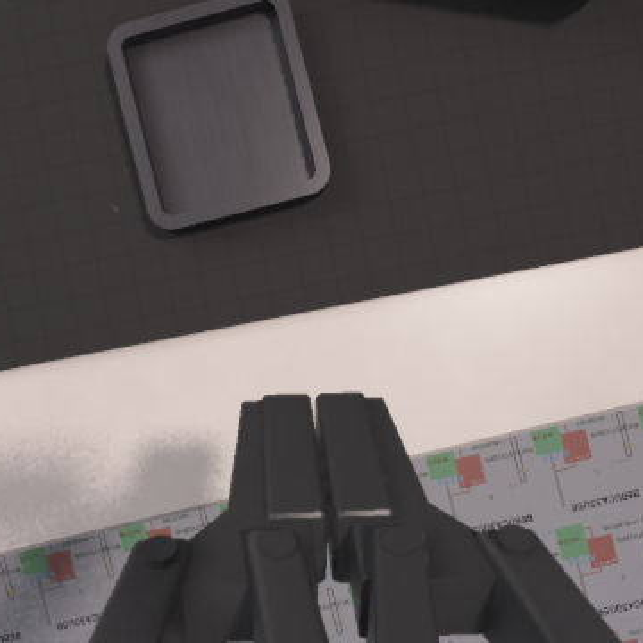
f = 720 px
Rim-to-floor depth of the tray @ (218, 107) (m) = 0.008
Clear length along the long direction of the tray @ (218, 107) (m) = 0.063
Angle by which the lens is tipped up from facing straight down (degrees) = 2
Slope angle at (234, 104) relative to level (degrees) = 0
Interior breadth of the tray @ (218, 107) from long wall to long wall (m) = 0.055
